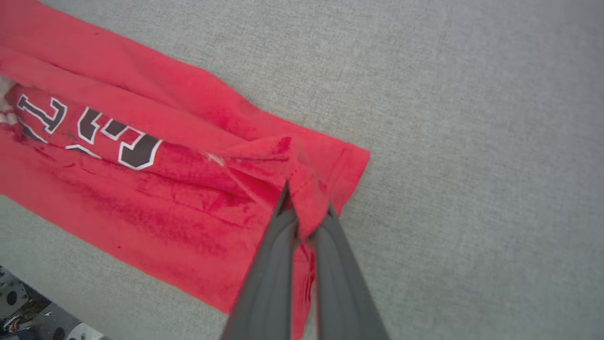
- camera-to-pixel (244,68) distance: 7 inches
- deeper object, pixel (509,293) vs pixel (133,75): pixel (133,75)
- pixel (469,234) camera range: 6 inches
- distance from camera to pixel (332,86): 7 inches
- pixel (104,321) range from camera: 7 inches
